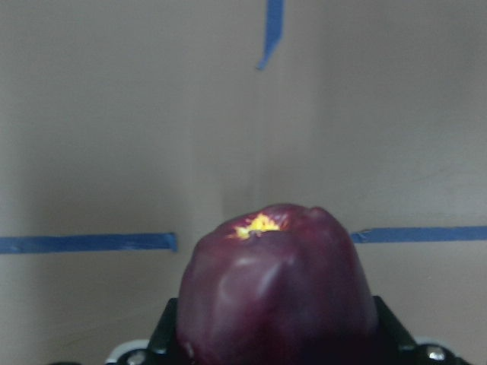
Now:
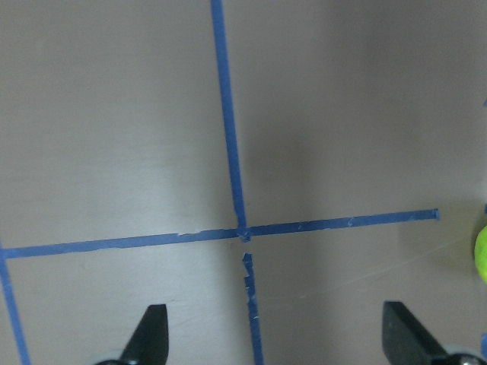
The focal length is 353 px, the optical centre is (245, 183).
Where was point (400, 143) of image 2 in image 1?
[112, 116]
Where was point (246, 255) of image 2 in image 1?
out of view
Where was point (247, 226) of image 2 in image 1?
out of view
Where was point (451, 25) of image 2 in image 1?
out of view
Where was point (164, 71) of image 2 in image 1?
out of view
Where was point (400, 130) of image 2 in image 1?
[111, 93]
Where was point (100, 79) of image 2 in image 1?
out of view
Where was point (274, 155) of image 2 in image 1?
out of view
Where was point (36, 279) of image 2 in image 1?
out of view
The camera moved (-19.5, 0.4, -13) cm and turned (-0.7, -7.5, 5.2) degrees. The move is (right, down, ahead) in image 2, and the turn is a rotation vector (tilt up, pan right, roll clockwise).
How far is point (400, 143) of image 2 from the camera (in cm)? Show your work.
Match in image 1: (112, 116)
Lens distortion: small
Without the rotation = (112, 116) rotated by (0.7, 7.5, -5.2) degrees = (157, 124)
Shift in x = 157 − 400 = -243 px
Pixels from centre = 157 − 245 = -88 px
Depth = (focal length × move right − pixels from centre × move ahead) ÷ shift = (353 × (-19.5) − (-88) × (-13)) ÷ (-243) = (-6883.5 − 1144) ÷ (-243) = -8027.5 ÷ (-243) = 33.0 cm
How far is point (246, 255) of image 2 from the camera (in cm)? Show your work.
Match in image 1: out of view, so can't triangulate
Estimated depth ≈ 34.7 cm
